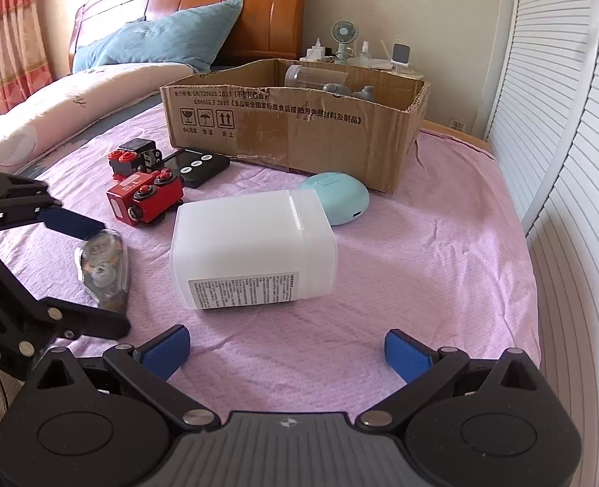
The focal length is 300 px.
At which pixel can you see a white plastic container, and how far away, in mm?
(254,248), 144 mm

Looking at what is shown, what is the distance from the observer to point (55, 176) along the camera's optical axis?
0.289 metres

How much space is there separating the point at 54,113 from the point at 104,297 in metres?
0.701

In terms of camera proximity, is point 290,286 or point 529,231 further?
point 529,231

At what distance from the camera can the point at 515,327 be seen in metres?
0.149

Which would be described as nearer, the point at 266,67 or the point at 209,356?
the point at 209,356

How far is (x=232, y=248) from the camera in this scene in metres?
0.143

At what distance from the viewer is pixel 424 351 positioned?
3.83 inches

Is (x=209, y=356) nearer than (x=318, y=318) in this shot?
Yes

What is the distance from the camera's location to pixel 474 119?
1.100m

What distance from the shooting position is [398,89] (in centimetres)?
38.9

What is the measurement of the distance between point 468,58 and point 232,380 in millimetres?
1396

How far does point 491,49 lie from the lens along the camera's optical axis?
2.853 feet

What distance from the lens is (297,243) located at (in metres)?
0.146

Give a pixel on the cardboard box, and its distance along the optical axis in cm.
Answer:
[298, 120], 23.5 cm

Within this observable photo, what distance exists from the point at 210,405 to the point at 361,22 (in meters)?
1.398

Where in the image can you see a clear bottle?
[315, 78]

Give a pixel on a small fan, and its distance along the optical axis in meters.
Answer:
(343, 33), 0.947 meters

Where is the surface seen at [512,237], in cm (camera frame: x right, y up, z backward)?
(19.0, 0.8, -21.9)

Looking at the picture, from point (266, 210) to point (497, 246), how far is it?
7.29 inches

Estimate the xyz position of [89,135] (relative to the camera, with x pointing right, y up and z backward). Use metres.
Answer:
(-0.524, 0.283, -0.589)
